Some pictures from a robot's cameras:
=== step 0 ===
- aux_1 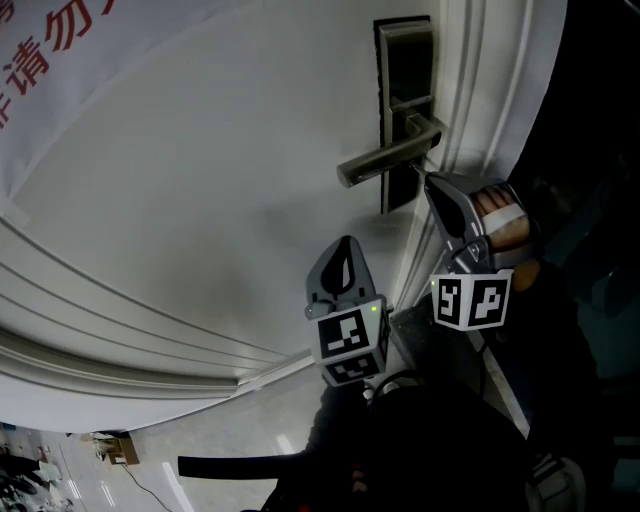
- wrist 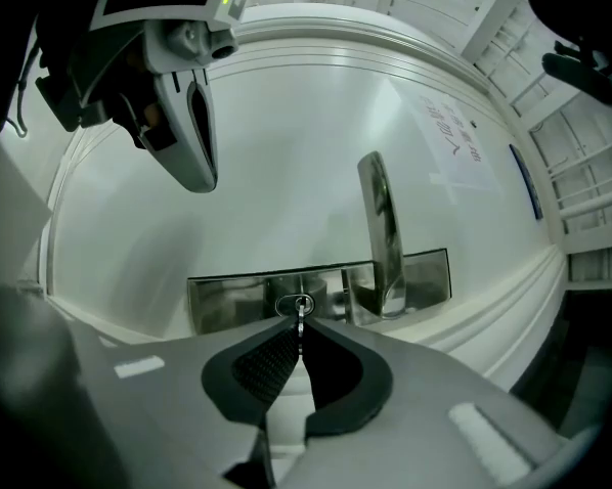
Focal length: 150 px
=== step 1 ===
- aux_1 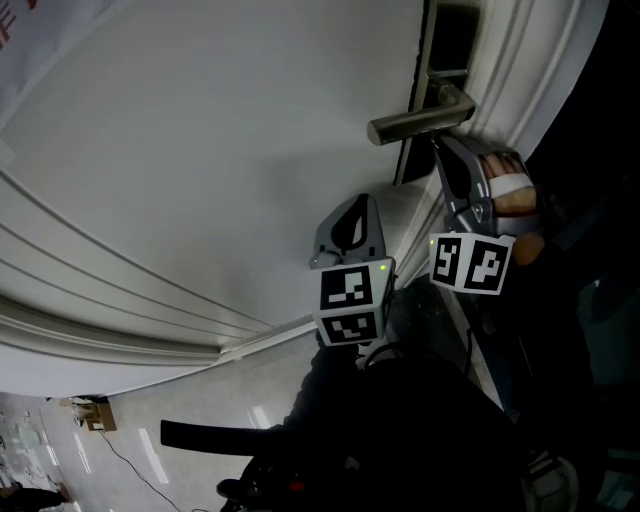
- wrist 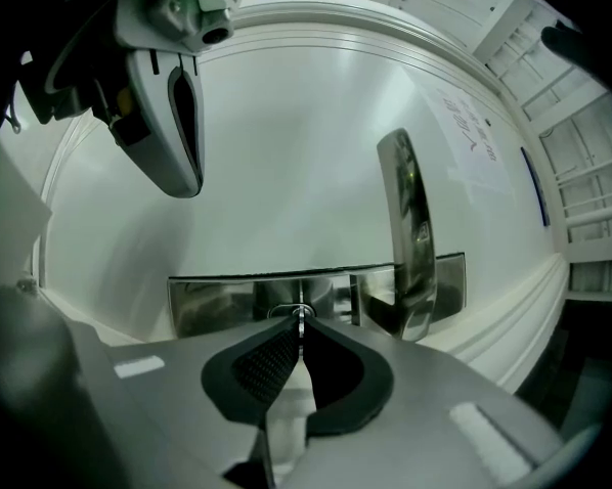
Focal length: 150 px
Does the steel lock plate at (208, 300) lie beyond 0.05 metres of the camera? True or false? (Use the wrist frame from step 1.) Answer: true
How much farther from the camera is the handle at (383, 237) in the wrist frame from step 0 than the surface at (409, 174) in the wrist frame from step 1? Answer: 0.031 metres
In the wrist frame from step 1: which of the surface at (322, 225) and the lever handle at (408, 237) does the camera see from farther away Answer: the surface at (322, 225)
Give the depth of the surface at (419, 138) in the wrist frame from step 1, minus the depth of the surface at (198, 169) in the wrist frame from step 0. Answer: 0.063 metres
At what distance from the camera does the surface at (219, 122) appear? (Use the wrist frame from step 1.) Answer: approximately 0.151 metres
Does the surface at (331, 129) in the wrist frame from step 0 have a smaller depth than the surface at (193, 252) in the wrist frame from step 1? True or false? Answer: false
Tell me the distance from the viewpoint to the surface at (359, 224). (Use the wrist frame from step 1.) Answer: approximately 0.143 metres
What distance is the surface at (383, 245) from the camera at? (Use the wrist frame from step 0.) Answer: approximately 0.105 metres
